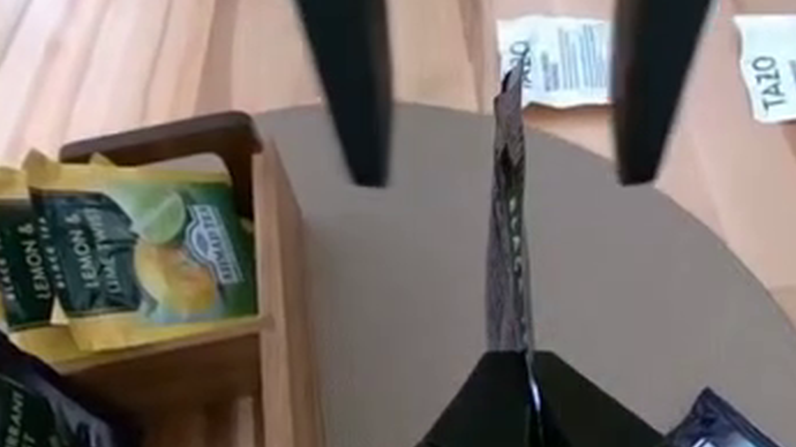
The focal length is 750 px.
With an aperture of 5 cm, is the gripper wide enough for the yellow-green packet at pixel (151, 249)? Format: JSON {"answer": false}
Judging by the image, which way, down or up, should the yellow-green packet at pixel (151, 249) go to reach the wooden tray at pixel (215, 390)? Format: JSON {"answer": "down"}
